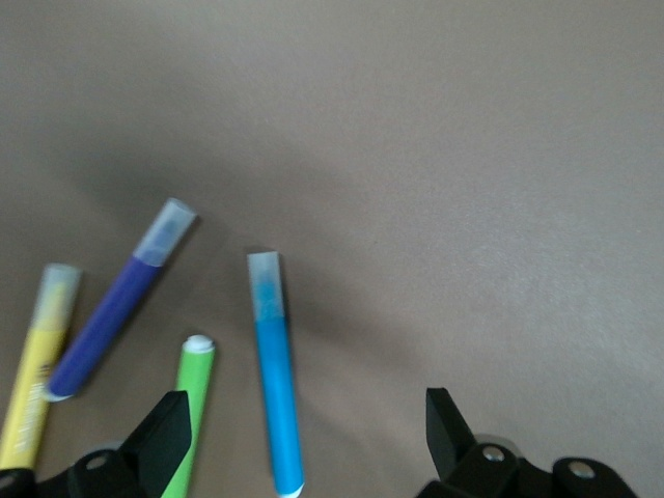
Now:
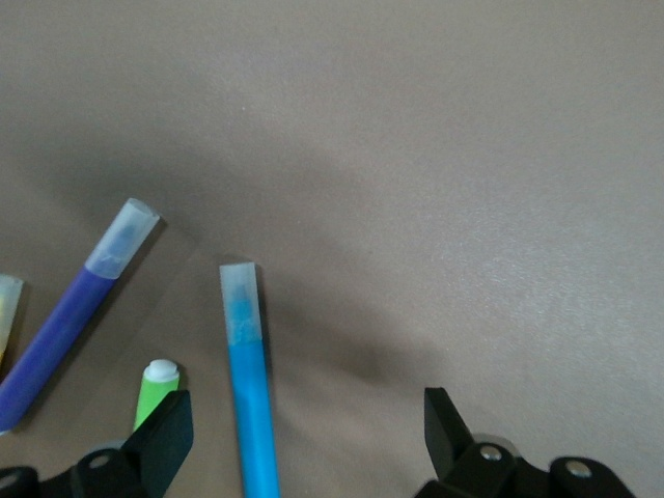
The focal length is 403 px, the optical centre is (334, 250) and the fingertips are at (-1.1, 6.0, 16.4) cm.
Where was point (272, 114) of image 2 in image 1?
[291, 125]
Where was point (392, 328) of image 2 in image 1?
[395, 307]
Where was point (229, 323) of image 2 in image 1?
[256, 302]
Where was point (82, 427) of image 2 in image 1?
[130, 394]
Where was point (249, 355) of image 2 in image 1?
[273, 330]
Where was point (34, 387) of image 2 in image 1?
[91, 359]
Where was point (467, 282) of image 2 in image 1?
[458, 267]
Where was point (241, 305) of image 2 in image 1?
[266, 287]
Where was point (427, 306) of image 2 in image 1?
[425, 288]
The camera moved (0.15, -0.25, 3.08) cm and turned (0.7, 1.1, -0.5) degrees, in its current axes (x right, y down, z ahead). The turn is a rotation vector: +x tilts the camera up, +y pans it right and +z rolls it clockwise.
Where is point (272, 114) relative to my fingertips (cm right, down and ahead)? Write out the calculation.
Same point in image 1: (291, 125)
Lens distortion: small
Without the rotation = (291, 125) rotated by (-0.7, -1.1, 0.5) degrees = (284, 130)
Disparity in y = 130 - 114 = 16 px
Pixels from centre = 130 - 250 = -120 px
Depth = (focal length × move down - pixels from centre × move ahead) / disparity = (403 × (-0.25) - (-120) × 3.08) / 16 = (-100.75 - (-369.6)) / 16 = 268.85 / 16 = 16.8 cm
Right of the camera = (x - centre x) × depth / focal length = (272 - 334) × 16.8 / 403 = -2.6 cm
Down from the camera = (y - centre y) × depth / focal length = (114 - 250) × 16.8 / 403 = -5.7 cm
From the fingertips = (right, down, depth) - fingertips = (-2.6, -5.7, 16.8) - (-1.1, 6.0, 16.4) = (-1.5, -11.7, 0.4) cm
Would closing now pinch that exact spot? no
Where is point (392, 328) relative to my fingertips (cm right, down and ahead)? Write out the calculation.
Same point in image 1: (395, 307)
Lens distortion: small
Without the rotation = (395, 307) rotated by (-0.7, -1.1, 0.5) degrees = (387, 312)
Disparity in y = 312 - 328 = -16 px
Pixels from centre = 312 - 250 = 62 px
Depth = (focal length × move down - pixels from centre × move ahead) / disparity = (403 × (-0.25) - 62 × 3.08) / (-16) = (-100.75 - 190.96) / (-16) = -291.71 / (-16) = 18.2 cm
Right of the camera = (x - centre x) × depth / focal length = (392 - 334) × 18.2 / 403 = 2.6 cm
Down from the camera = (y - centre y) × depth / focal length = (328 - 250) × 18.2 / 403 = 3.5 cm
From the fingertips = (right, down, depth) - fingertips = (2.6, 3.5, 18.2) - (-1.1, 6.0, 16.4) = (3.7, -2.5, 1.8) cm
Would closing now pinch that exact spot? no
